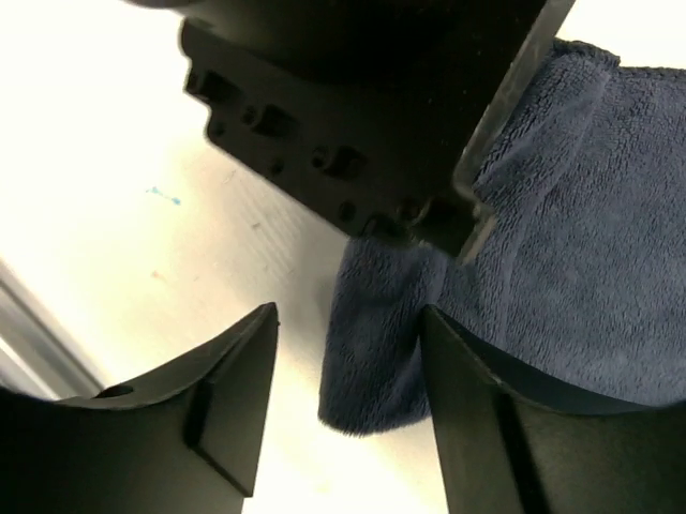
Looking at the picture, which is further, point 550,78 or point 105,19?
point 105,19

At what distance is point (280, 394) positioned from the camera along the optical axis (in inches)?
8.05

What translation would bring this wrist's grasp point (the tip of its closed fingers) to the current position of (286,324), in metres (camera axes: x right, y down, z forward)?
(-0.029, 0.011, 0.047)

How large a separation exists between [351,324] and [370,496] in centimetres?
12.2

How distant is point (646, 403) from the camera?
186 millimetres

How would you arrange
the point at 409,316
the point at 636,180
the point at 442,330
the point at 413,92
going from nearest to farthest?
the point at 413,92 < the point at 442,330 < the point at 409,316 < the point at 636,180

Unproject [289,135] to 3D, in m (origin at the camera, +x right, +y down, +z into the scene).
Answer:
(-0.013, -0.027, 0.089)

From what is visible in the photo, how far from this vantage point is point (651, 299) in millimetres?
178

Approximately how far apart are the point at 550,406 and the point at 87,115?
207 millimetres

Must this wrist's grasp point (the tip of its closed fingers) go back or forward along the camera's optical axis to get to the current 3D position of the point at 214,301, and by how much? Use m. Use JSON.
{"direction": "forward", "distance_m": 0.047}

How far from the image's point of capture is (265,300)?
0.20 meters

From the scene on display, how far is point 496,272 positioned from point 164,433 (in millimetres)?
135

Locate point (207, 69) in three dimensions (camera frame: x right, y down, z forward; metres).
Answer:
(-0.034, -0.045, 0.097)

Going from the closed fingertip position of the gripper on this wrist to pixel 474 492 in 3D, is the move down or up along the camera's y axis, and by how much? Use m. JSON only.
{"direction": "down", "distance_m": 0.029}

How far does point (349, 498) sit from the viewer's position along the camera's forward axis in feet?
0.70

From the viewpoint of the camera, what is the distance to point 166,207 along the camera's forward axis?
0.618ft

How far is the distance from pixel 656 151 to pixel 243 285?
18.4 centimetres

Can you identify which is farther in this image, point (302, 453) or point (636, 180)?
point (302, 453)

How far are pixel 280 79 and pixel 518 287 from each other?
0.438 ft

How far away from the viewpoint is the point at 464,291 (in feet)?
0.53

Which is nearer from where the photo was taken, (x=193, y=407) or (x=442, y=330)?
(x=193, y=407)

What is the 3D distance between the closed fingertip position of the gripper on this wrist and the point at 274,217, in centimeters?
6.2

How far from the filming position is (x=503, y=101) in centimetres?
7.0

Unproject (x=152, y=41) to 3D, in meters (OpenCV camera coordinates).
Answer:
(-0.083, -0.093, 0.173)

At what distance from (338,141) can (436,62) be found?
2.3 cm

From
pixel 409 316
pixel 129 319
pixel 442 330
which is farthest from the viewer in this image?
pixel 129 319

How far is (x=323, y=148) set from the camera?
8.3cm
